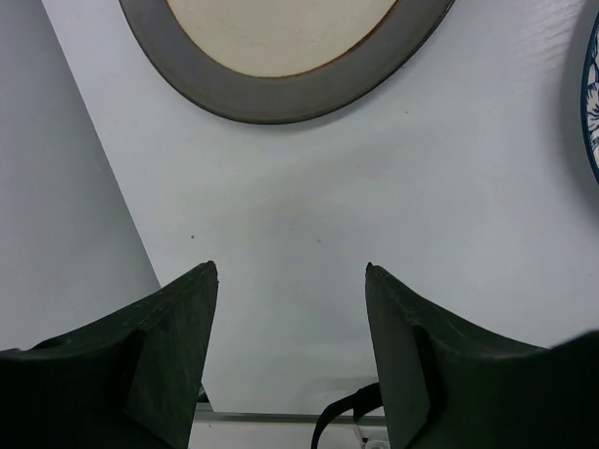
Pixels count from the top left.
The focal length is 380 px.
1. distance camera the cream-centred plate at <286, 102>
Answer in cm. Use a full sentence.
The cream-centred plate at <286, 102> sits 21.8cm from the camera.
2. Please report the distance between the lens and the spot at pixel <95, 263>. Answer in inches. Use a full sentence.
In this image, the depth of the spot at pixel <95, 263> is roughly 16.3in.
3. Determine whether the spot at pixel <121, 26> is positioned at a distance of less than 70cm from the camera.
yep
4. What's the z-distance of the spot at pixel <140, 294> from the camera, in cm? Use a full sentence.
The depth of the spot at pixel <140, 294> is 44.8cm.
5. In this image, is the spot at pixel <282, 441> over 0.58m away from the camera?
nope
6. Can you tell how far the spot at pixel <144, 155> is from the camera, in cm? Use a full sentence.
In camera coordinates, the spot at pixel <144, 155> has a depth of 31.2cm.
